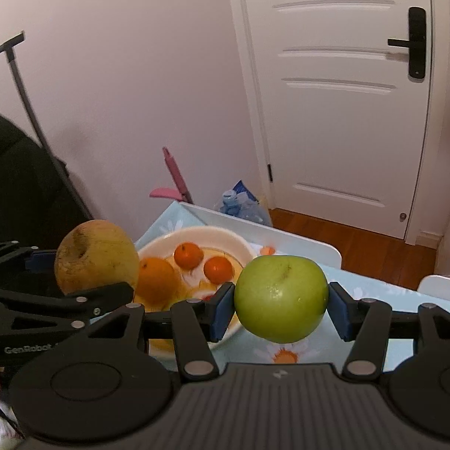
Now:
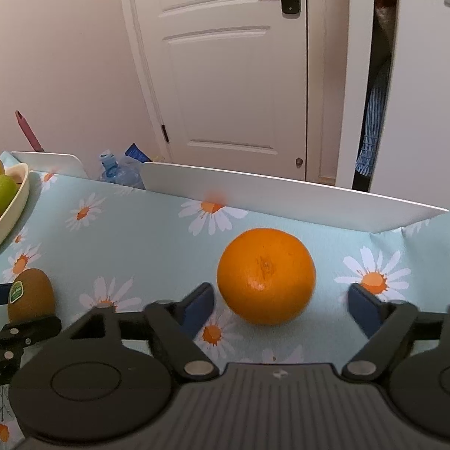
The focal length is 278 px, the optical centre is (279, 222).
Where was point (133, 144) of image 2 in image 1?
[240, 181]
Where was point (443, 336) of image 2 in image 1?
on the gripper
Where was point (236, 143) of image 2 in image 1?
[344, 191]
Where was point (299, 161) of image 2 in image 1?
[403, 216]
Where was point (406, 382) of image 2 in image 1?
on the gripper
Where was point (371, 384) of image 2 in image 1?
on the gripper
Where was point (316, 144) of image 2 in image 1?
[422, 201]
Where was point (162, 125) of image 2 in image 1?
[268, 164]
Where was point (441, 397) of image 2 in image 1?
on the gripper
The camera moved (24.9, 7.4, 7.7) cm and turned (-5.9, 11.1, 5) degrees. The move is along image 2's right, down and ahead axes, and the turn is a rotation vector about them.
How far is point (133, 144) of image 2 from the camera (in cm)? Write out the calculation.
In image 1: (240, 181)
Lens distortion: too large to triangulate
Estimated depth ≈ 121.7 cm
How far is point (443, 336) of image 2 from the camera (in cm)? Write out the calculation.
In image 1: it moves with the camera, so can't triangulate
Estimated depth ≈ 6.6 cm
